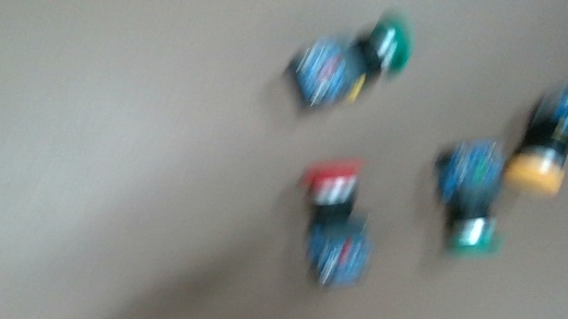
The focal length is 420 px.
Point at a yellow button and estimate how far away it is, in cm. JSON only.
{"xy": [532, 174], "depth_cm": 32.3}
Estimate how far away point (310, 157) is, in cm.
30.7
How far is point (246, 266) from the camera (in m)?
0.30
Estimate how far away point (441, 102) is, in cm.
32.6
